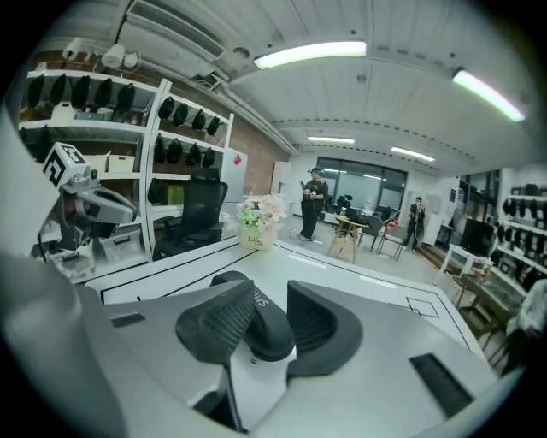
In this image, the depth of point (376, 213) is roughly 12.3 ft.
For point (261, 139) versus point (192, 204), closer to the camera is point (192, 204).
Point (323, 192) has a depth from the camera of 7.7 ft.
Of point (384, 192) and point (187, 281), the one nearer the lens is point (187, 281).
